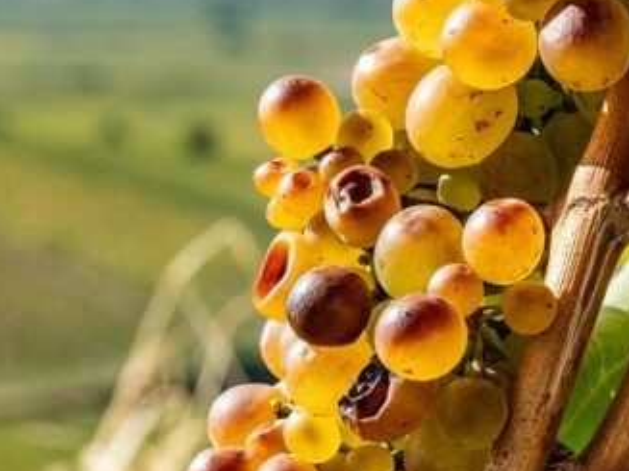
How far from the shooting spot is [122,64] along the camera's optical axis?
49.4m

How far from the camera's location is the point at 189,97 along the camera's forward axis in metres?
44.3

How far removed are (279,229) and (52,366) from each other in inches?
1089

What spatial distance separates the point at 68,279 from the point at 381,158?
2927 cm

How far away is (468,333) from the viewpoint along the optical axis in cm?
40

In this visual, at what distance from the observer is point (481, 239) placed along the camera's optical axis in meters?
0.38

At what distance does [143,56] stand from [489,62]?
51.0 metres

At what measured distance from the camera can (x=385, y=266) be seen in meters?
0.40

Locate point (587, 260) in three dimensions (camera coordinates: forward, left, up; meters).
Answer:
(0.40, -0.06, -0.01)

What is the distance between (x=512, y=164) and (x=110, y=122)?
3859 cm

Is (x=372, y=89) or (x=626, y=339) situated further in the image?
(x=626, y=339)

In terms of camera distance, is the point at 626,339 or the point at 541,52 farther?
the point at 626,339

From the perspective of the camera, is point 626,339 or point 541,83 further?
point 626,339

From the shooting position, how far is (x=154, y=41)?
176 ft

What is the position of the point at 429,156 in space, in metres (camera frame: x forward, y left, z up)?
(0.42, -0.03, 0.02)

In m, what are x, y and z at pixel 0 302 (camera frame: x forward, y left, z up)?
(29.18, 5.07, -1.09)

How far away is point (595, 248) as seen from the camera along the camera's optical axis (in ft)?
1.31

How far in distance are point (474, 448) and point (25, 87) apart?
45381 millimetres

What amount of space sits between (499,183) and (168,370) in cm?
293

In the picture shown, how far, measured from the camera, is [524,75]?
0.42 metres

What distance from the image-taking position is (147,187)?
3327cm
